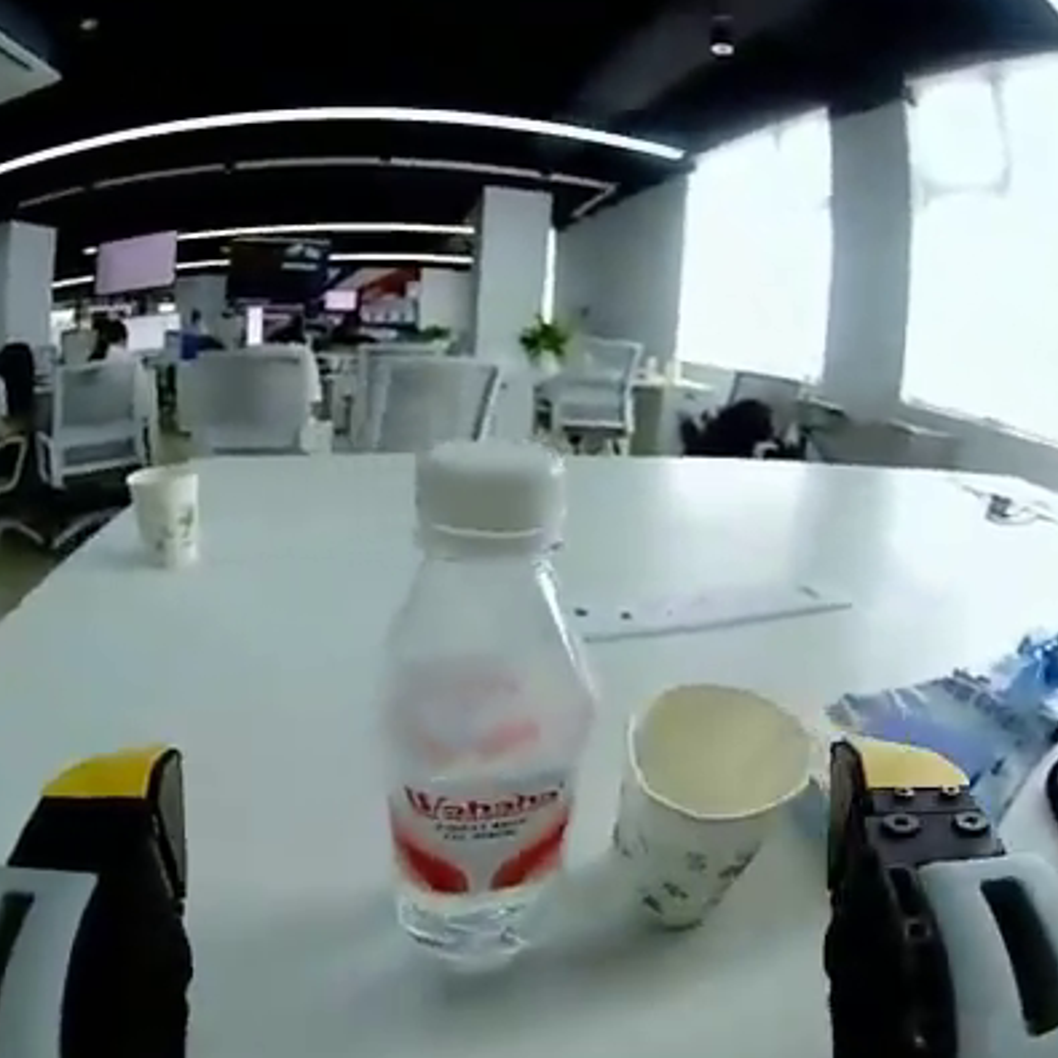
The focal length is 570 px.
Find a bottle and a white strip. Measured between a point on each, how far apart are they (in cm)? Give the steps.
Bottle: at (491, 695), depth: about 11.1 cm
White strip: at (287, 113), depth: about 316.7 cm
Offset across the image: about 327.3 cm
Depth offset = 316.7 - 11.1 = 305.6 cm
Straight-line distance = sqrt(offset across the image^2 + depth offset^2) = sqrt(327.3^2 + 305.6^2) = 447.8 cm
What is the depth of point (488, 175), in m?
5.160
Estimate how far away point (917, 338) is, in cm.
210.9
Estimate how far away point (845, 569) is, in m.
0.530
